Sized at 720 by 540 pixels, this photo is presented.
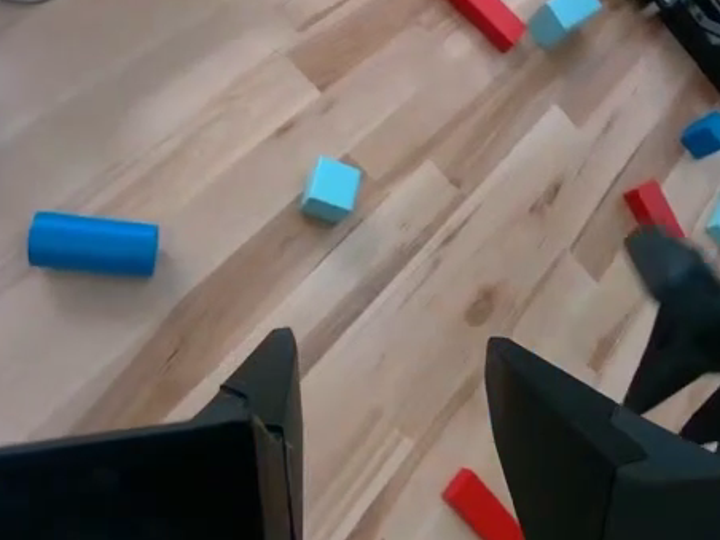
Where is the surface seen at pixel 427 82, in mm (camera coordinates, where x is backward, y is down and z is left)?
(-411, -150, -54)

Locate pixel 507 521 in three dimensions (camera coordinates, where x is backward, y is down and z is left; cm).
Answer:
(-34.5, 17.2, -10.1)

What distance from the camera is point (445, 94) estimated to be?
1.356 feet

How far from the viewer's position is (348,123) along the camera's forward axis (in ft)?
1.241

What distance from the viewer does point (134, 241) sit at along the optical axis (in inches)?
11.36

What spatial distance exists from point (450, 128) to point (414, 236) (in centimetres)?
9.8

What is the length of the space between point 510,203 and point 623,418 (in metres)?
0.363

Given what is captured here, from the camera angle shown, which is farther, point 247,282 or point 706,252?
point 706,252

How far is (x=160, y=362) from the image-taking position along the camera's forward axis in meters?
0.307

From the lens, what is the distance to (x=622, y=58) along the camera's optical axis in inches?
19.45

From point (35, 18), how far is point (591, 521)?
1.286 feet

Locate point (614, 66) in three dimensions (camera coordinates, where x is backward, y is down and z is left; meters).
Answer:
(-0.488, -0.199, -0.247)

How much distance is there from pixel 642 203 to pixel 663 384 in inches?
9.73

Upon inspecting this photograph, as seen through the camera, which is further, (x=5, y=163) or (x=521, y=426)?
(x=5, y=163)

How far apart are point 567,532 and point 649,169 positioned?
1.618 feet

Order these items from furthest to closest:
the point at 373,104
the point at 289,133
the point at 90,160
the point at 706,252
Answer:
the point at 706,252 → the point at 373,104 → the point at 289,133 → the point at 90,160

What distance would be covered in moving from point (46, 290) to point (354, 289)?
18.1 cm

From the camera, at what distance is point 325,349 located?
34.0 cm

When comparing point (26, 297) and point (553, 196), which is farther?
point (553, 196)

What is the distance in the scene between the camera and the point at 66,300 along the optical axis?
0.978ft

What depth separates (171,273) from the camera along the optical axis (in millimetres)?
319

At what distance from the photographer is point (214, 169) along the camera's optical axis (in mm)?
340

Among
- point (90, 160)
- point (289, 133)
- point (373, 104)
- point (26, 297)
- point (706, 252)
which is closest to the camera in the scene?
point (26, 297)
